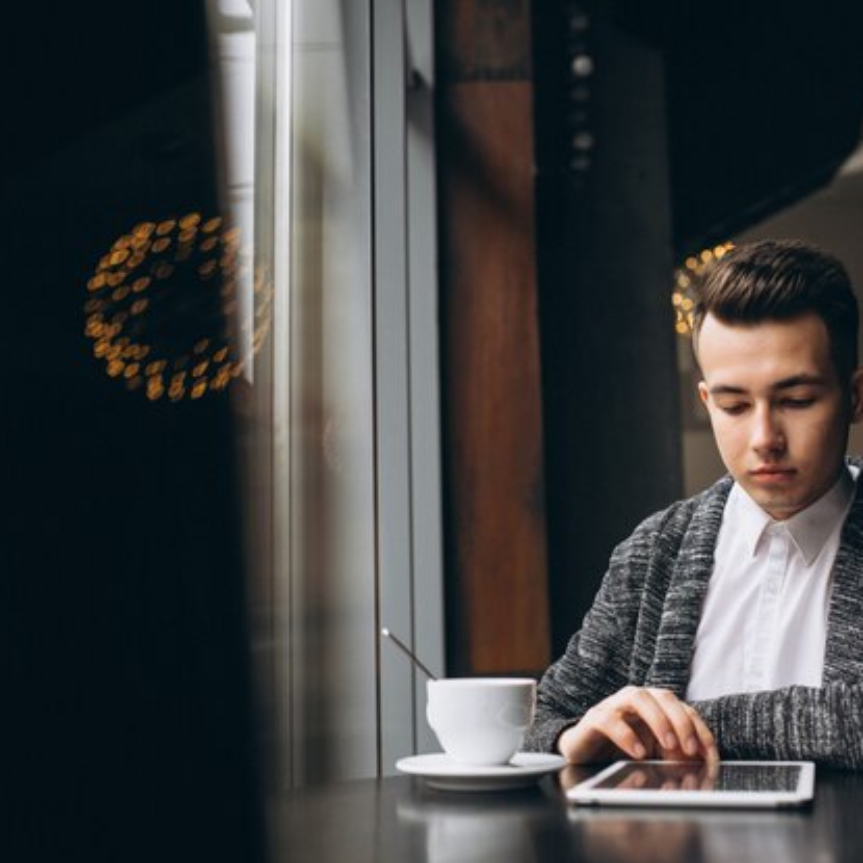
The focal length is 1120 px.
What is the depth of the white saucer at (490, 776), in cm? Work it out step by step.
Endpoints: (398, 771), (564, 767)
Physical size ≈ 15.1 cm
Size in the image = √((564 − 398)² + (771 − 767)²) = 166 px
Depth = focal length × physical size ÷ size in the image = 1120 × 15.1 ÷ 166 = 101.9 cm
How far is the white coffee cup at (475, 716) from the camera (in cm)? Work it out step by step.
Endpoints: (426, 718), (534, 718)
Physical size ≈ 9.9 cm
Size in the image = 534 − 426 = 108 px
Depth = focal length × physical size ÷ size in the image = 1120 × 9.9 ÷ 108 = 102.7 cm
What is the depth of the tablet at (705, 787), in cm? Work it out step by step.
Endpoints: (568, 789), (814, 787)
Physical size ≈ 20.8 cm
Size in the image = √((814 − 568)² + (789 − 787)²) = 246 px
Depth = focal length × physical size ÷ size in the image = 1120 × 20.8 ÷ 246 = 94.7 cm
